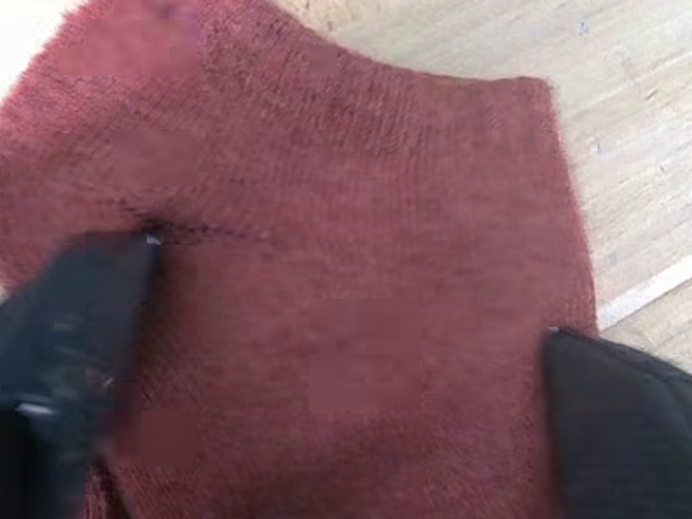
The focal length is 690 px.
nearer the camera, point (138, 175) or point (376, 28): Point (138, 175).
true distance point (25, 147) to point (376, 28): 65 millimetres.
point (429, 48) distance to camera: 128 millimetres.
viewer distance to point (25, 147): 100 millimetres.
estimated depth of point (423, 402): 100 millimetres.
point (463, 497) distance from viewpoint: 97 millimetres.
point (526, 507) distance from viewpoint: 98 millimetres.
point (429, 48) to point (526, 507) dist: 81 millimetres.
